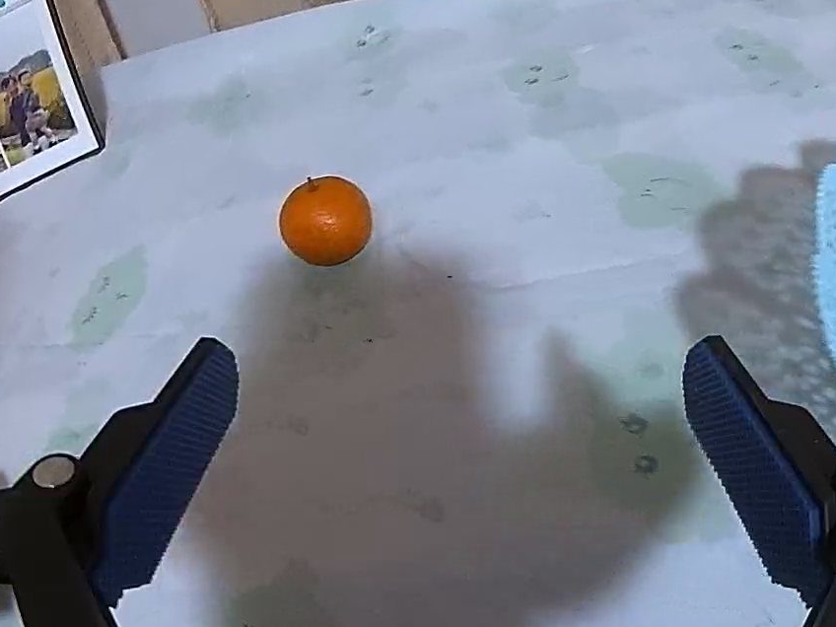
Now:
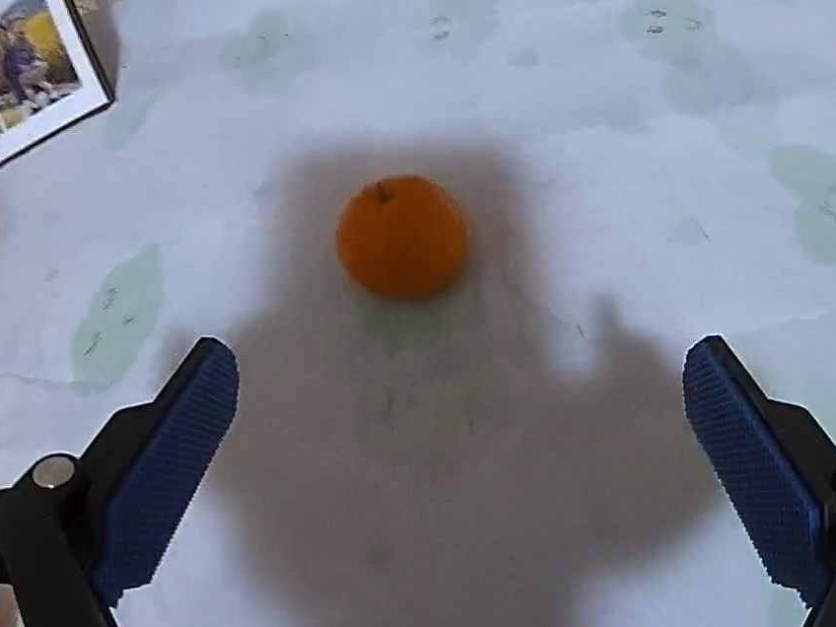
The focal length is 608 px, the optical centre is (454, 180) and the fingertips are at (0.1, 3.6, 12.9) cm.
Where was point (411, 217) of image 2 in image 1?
[332, 202]
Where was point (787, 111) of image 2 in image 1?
[626, 130]
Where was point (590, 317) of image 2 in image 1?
[458, 271]
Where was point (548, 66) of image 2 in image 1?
[447, 110]
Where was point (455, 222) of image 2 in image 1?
[364, 205]
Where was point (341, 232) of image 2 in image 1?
[282, 215]
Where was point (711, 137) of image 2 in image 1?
[560, 151]
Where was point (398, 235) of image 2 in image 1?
[322, 214]
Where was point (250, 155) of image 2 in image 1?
[215, 180]
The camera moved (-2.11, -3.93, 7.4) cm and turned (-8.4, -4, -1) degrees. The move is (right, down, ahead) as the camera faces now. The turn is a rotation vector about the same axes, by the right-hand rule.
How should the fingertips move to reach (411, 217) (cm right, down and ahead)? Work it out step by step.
Same point in image 1: (332, 202)
Lens distortion: small
Corrected for the turn = (332, 202) rotated by (8.4, 4, 1) degrees = (376, 111)
Parallax in y = 111 − 217 = -106 px
Pixels from centre = 111 − 180 = -69 px
Depth = (focal length × move down − pixels from centre × move ahead) ÷ parallax = (608 × (-3.93) − (-69) × 7.4) ÷ (-106) = (-2389.44 − (-510.6)) ÷ (-106) = -1878.84 ÷ (-106) = 17.7 cm
Right of the camera = (x − centre x) × depth ÷ focal length = (411 − 454) × 17.7 ÷ 608 = -1.3 cm
Down from the camera = (y − centre y) × depth ÷ focal length = (217 − 180) × 17.7 ÷ 608 = 1.1 cm
From the fingertips = (right, down, depth) − fingertips = (-1.3, 1.1, 17.7) − (0.1, 3.6, 12.9) = (-1.4, -2.5, 4.8) cm
Between the fingers? no
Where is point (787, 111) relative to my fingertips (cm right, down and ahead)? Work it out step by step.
Same point in image 1: (626, 130)
Lens distortion: too large to triangulate
Estimated depth ≈ 20.7 cm
Right of the camera ≈ 12.8 cm
Down from the camera ≈ -2.6 cm
From the fingertips = (right, down, depth) − fingertips = (12.8, -2.6, 20.7) − (0.1, 3.6, 12.9) = (12.7, -6.2, 7.8) cm
Between the fingers? no
